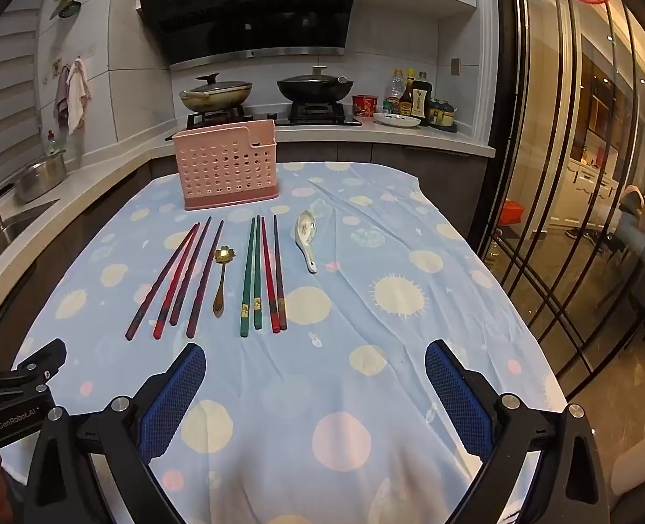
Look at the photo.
[INFO] point column 258, row 199 or point column 340, row 166 farther away: point column 340, row 166
[INFO] depth to point column 374, row 429 (mm): 179
[INFO] distance from camera to point column 256, row 491 (mm): 136
[INFO] camera depth of point column 183, row 342 (mm): 238
[INFO] estimated depth of point column 336, row 302 (mm): 293
